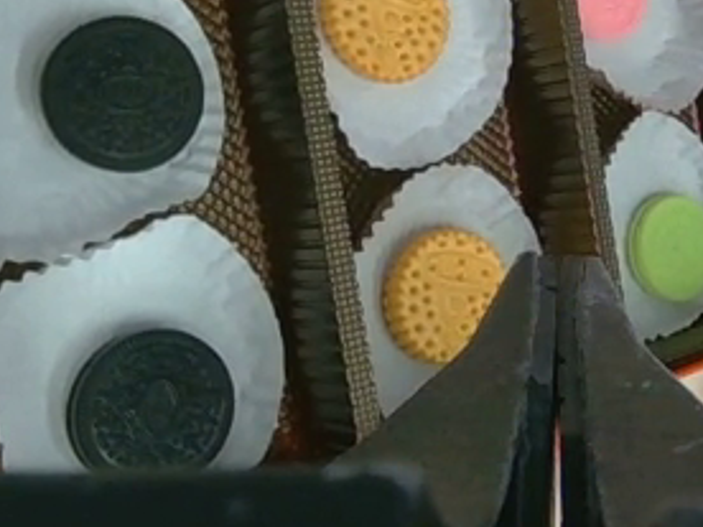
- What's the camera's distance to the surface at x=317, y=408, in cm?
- Roughly 36.1 cm.
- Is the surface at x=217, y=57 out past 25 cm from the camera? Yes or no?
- yes
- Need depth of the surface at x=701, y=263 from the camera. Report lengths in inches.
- Around 17.7 in.
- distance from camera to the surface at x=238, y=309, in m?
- Looks like 0.359 m.
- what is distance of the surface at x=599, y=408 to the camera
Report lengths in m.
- Close to 0.091 m.
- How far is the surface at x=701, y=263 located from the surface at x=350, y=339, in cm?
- I get 17.8 cm.
